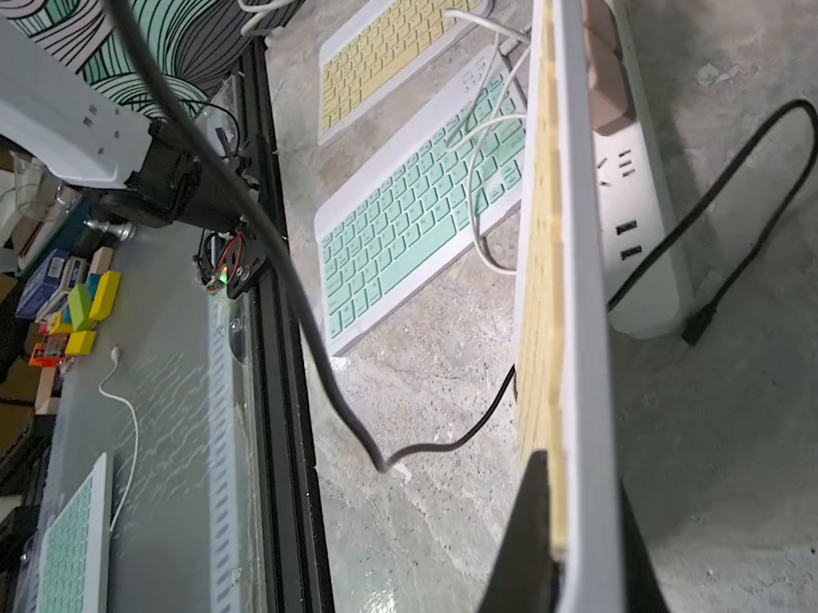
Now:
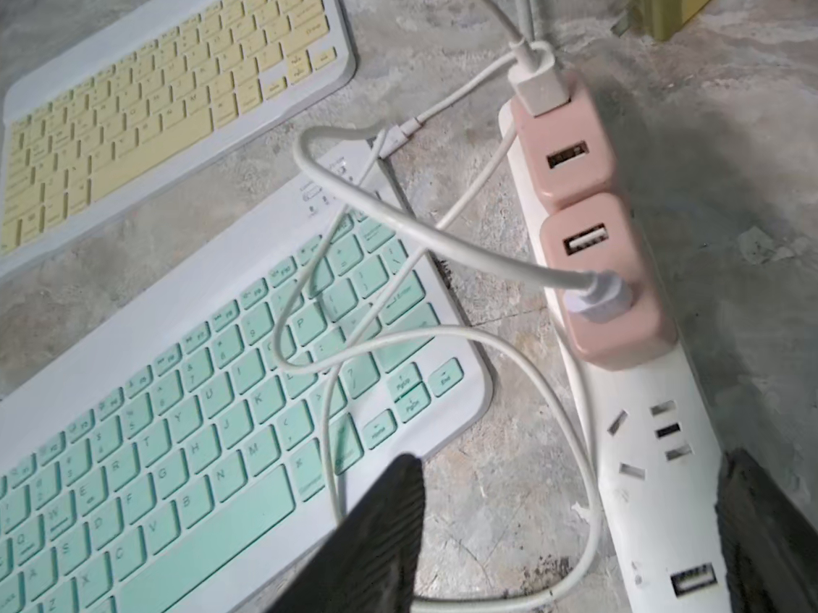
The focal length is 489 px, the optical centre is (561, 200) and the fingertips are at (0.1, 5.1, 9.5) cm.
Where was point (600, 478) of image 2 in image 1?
[591, 190]
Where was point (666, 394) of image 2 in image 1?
[627, 146]
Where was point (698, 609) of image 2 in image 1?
[627, 239]
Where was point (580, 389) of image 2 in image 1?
[587, 152]
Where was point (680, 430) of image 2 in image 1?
[631, 162]
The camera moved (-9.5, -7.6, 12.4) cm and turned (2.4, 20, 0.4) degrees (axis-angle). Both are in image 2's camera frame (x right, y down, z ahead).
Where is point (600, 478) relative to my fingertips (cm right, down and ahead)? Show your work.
Same point in image 1: (591, 190)
Lens distortion: small
With the camera's turn undone = (591, 190) rotated by (-2.4, -20, -0.4) degrees = (416, 211)
Disparity in y = 211 - 478 = -267 px
Pixels from centre = 211 - 200 = 11 px
Depth = (focal length · move down - pixels from centre · move ahead) / disparity = (489 · (-7.6) - 11 · 12.4) / (-267) = (-3716.4 - 136.4) / (-267) = -3852.8 / (-267) = 14.4 cm
Right of the camera ≈ 1.1 cm
Down from the camera ≈ 7.6 cm
From the fingertips = (right, down, depth) - fingertips = (1.1, 7.6, 14.4) - (0.1, 5.1, 9.5) = (1.0, 2.5, 4.9) cm
Between the fingers? no
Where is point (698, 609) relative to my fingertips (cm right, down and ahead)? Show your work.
Same point in image 1: (627, 239)
Lens distortion: small
With the camera's turn undone = (627, 239) rotated by (-2.4, -20, -0.4) degrees = (455, 261)
Disparity in y = 261 - 609 = -348 px
Pixels from centre = 261 - 200 = 61 px
Depth = (focal length · move down - pixels from centre · move ahead) / disparity = (489 · (-7.6) - 61 · 12.4) / (-348) = (-3716.4 - 756.4) / (-348) = -4472.8 / (-348) = 12.9 cm
Right of the camera ≈ 3.6 cm
Down from the camera ≈ 10.1 cm
From the fingertips = (right, down, depth) - fingertips = (3.6, 10.1, 12.9) - (0.1, 5.1, 9.5) = (3.5, 5.0, 3.4) cm
Between the fingers? no
